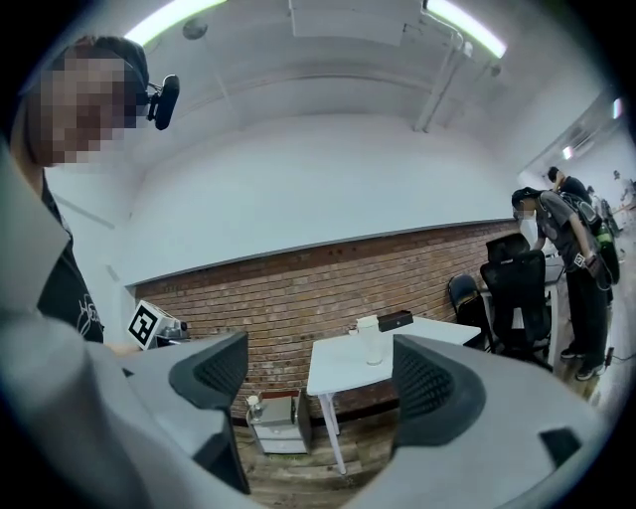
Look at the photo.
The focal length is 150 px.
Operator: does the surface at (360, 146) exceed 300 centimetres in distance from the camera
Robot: no
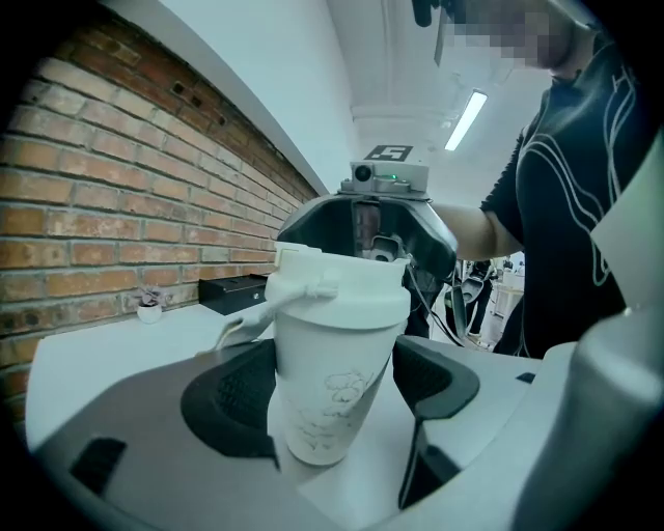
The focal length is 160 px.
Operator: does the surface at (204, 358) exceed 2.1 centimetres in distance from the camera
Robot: yes
